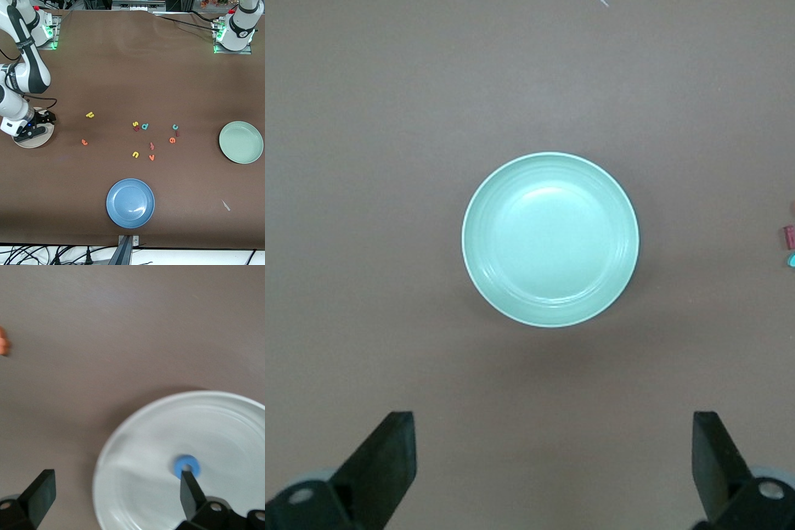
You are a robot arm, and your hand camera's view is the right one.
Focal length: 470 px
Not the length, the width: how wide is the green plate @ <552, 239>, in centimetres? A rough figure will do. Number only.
20
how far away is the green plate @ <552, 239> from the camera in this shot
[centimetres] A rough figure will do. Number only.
55
